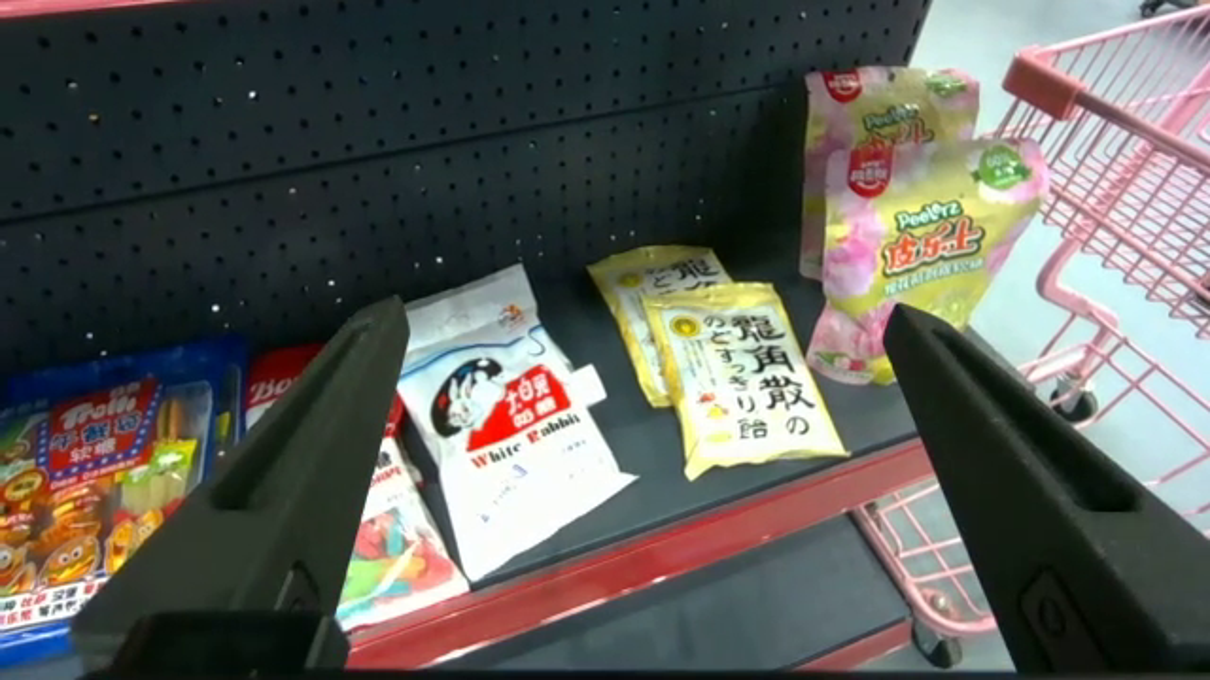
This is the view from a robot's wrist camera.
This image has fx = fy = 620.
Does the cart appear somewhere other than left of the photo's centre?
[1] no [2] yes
2
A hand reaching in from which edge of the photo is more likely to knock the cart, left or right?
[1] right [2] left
1
